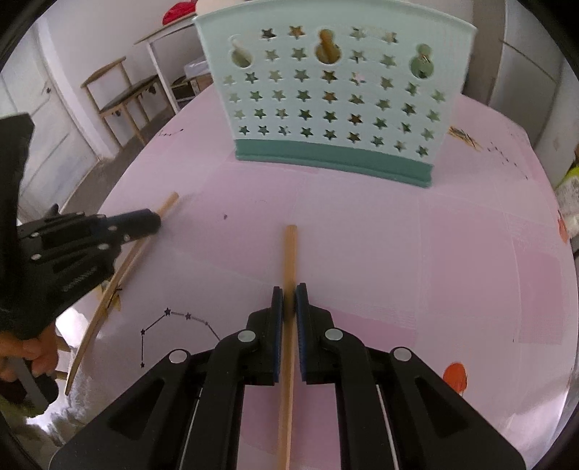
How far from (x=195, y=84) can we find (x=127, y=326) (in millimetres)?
1934

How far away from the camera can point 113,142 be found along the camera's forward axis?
3.919ft

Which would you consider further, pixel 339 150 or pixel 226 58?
pixel 339 150

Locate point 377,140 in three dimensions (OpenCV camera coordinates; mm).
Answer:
(69, -75, 148)

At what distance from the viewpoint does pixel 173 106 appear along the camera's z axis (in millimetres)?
1154

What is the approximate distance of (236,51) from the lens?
10.9cm

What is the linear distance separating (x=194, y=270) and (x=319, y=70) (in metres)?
0.163

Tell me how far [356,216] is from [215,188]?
0.123m

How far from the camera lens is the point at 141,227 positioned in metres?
0.147

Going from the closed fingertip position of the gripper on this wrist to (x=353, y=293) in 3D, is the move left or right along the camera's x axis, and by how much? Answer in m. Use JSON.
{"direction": "right", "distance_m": 0.039}

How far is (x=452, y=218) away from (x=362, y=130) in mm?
103

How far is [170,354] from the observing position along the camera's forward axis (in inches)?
2.48

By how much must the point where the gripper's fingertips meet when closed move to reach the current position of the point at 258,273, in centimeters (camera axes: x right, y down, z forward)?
(-2.0, -1.4, 1.4)

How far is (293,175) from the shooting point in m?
0.185

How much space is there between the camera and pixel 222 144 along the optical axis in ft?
0.742

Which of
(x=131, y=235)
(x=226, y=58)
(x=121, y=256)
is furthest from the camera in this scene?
(x=121, y=256)

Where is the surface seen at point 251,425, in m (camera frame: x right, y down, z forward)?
(-0.021, 0.108, 0.093)

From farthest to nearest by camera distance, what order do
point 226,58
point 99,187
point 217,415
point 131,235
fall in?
1. point 99,187
2. point 131,235
3. point 226,58
4. point 217,415

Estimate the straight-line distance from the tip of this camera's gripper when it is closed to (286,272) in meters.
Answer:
0.018

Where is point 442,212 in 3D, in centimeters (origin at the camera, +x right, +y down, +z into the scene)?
(12.8, -2.2, 15.1)

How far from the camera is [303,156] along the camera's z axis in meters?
0.183

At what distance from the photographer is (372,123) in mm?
137

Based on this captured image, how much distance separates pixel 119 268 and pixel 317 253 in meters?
0.164

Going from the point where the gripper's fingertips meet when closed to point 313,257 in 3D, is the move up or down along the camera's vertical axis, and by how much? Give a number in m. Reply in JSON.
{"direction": "up", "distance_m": 0.024}

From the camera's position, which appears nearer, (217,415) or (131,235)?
(217,415)

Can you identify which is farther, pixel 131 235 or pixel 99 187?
pixel 99 187

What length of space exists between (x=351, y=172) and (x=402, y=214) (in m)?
0.057
